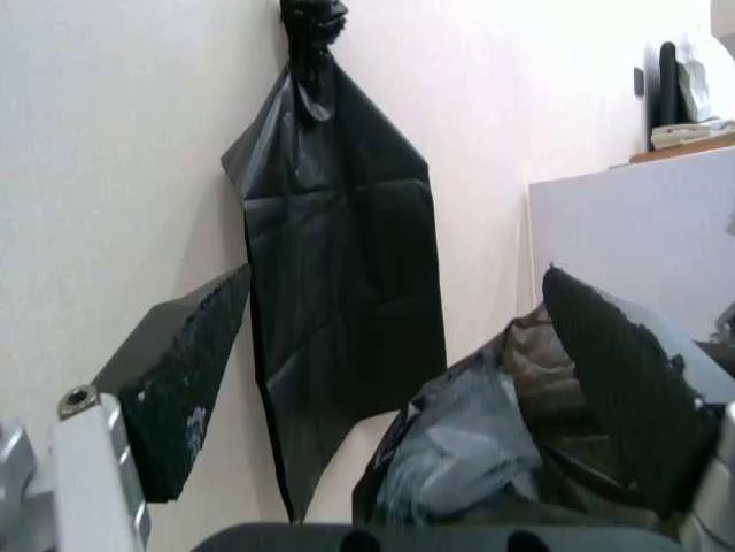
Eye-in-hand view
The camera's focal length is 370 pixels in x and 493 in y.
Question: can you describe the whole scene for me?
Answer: the view is tilted, with a gripper's dark, worn-looking finger pads on the left and right and a creased black plastic bag between them against an off-white wall. at the lower right there's a pile of crumpled dark and translucent bluish plastic. behind that is a plain pale panel, with some items on a surface at the upper right.

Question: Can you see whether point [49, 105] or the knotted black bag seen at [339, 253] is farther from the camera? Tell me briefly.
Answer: That would be the knotted black bag seen at [339, 253].

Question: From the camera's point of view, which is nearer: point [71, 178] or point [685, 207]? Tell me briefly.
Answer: Point [71, 178] is closest.

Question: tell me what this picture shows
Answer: a robot gripper's two dark fingers are open in front of a black plastic bag by a pale wall, with more crumpled plastic below.

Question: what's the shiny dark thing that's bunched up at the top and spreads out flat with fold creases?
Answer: it's a black plastic bag, like a garbage bag.

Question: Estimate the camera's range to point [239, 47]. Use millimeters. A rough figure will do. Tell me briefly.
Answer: 384mm or so.

